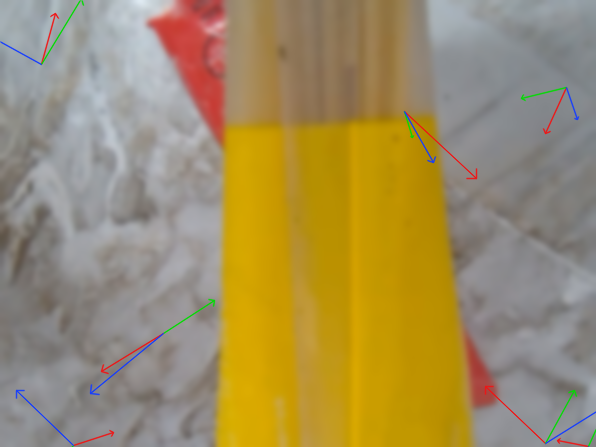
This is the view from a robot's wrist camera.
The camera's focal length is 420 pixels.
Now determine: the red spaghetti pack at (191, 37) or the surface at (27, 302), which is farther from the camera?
The surface at (27, 302)
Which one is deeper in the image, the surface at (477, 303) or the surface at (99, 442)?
The surface at (99, 442)
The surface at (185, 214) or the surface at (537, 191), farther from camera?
The surface at (185, 214)
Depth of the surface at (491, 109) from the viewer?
24.7 cm
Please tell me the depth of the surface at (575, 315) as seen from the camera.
25.5 cm
